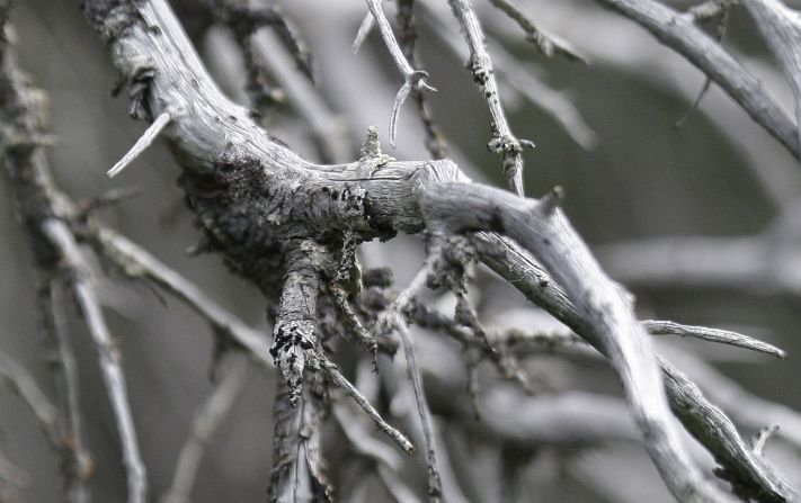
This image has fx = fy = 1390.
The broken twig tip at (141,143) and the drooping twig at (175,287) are 24.2 cm apart.
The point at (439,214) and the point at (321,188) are 9.1 cm apart.
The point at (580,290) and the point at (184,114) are 27.5 cm apart.
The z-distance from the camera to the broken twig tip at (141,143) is 68.4 cm.
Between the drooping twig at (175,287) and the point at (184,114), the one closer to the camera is the point at (184,114).
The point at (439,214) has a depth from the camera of 60.6 cm.
